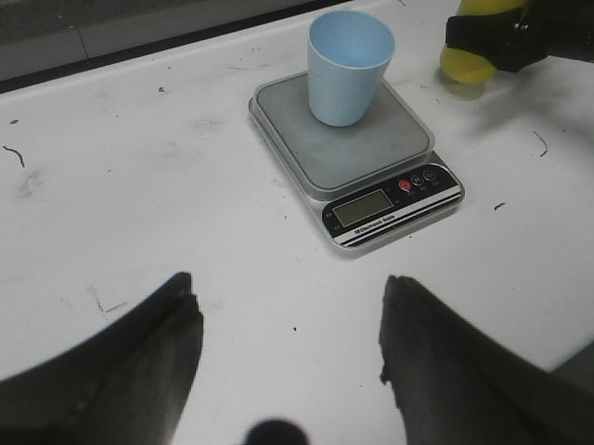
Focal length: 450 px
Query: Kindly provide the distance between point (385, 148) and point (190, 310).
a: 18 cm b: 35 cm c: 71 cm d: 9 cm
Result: b
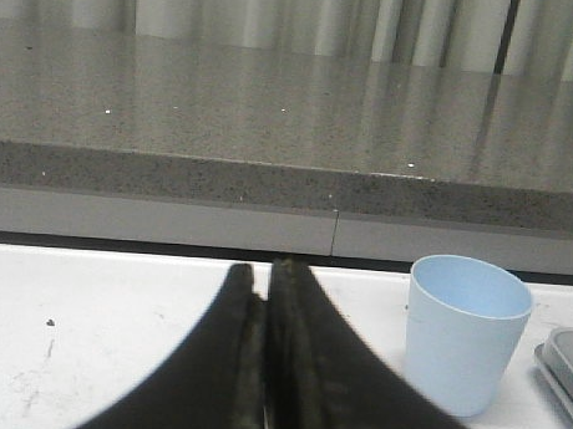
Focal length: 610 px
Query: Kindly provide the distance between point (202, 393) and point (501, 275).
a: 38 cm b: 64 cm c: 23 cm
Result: a
